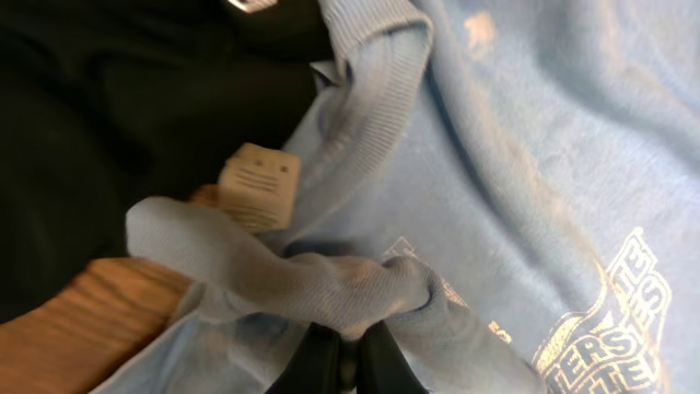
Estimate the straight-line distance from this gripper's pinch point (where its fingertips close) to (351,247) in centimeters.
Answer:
5.9

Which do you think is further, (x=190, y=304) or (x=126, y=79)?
(x=190, y=304)

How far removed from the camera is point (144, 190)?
127 mm

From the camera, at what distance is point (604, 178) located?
0.536 ft

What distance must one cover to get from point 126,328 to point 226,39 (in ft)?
0.407

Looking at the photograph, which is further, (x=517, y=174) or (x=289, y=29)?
(x=517, y=174)

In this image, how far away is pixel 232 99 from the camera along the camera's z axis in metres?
0.123

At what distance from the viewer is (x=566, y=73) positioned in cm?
16.1

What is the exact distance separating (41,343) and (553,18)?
0.256 m

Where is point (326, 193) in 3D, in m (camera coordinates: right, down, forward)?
(-0.010, -0.002, 0.138)

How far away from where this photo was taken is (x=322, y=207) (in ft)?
0.462

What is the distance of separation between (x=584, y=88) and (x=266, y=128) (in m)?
0.144

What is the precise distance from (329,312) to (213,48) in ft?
0.312

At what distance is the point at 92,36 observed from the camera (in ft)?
0.374

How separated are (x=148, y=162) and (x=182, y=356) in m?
0.081

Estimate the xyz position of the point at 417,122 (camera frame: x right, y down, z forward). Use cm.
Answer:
(2.9, -3.3, 15.6)

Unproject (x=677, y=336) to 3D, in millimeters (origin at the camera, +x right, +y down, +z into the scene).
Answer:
(153, 65, 166)

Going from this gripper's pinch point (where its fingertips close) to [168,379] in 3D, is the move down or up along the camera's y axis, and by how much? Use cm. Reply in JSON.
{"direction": "down", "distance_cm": 4.2}

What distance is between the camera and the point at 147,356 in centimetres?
14.6

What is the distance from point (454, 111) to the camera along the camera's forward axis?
15.0 centimetres

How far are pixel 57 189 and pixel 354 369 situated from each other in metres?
0.119

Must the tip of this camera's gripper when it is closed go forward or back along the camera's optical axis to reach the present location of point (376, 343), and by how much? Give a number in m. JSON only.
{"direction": "back", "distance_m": 0.024}

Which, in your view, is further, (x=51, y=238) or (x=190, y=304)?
(x=190, y=304)

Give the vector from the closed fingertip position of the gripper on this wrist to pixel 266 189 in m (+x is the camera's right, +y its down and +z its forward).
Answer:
(-0.029, -0.037, 0.031)

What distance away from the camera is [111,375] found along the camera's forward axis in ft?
0.486
